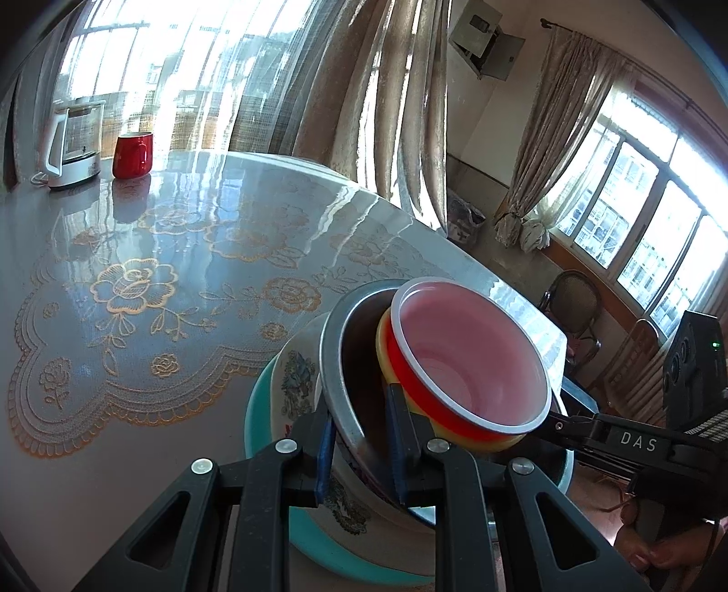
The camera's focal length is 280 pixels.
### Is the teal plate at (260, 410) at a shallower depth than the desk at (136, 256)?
Yes

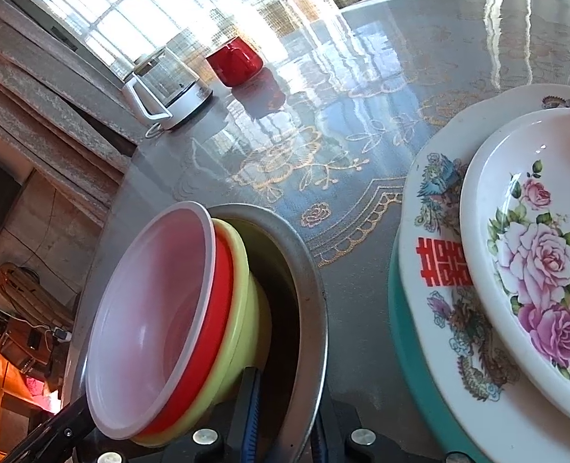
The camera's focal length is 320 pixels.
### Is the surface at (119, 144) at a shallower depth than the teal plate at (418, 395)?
No

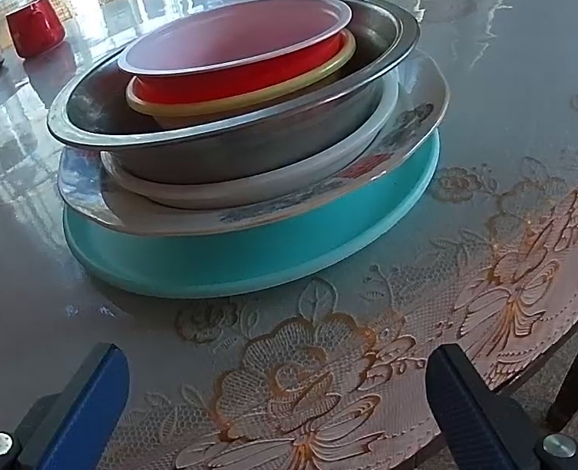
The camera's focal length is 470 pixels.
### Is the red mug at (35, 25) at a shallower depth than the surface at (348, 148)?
No

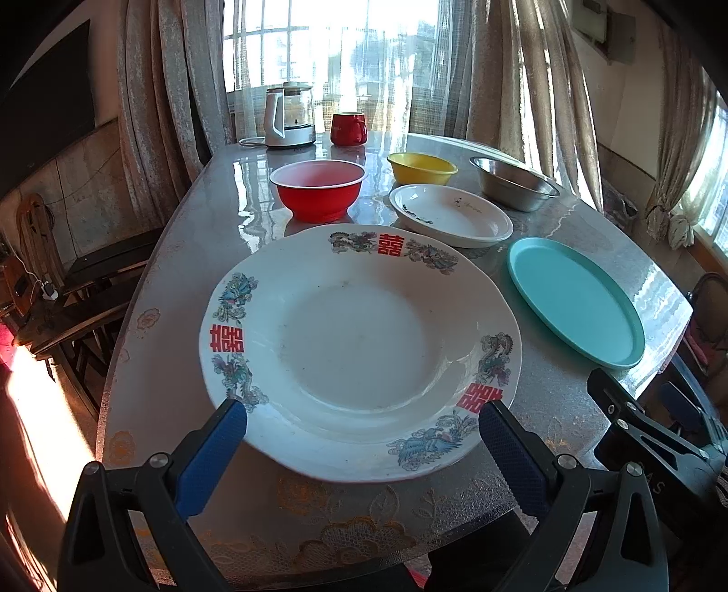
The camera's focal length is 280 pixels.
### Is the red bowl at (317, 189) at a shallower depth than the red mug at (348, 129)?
Yes

